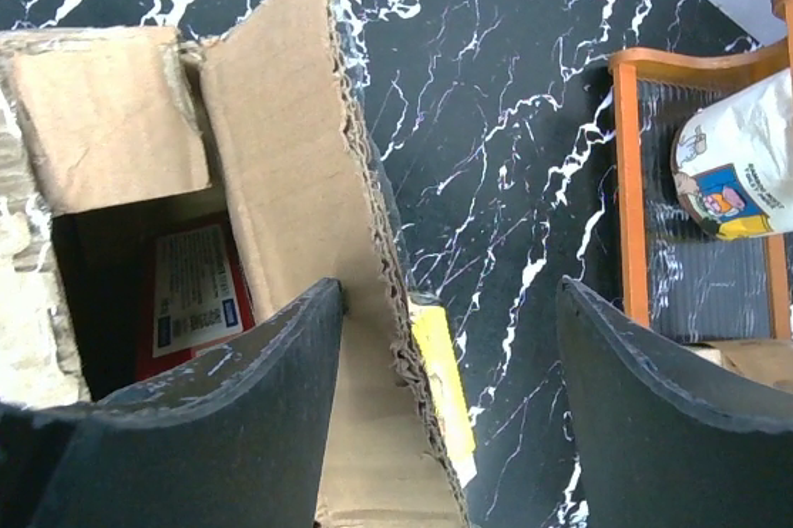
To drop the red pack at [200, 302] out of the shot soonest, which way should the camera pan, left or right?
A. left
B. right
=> B. right
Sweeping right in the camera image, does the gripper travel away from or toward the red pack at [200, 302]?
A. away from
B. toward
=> A. away from
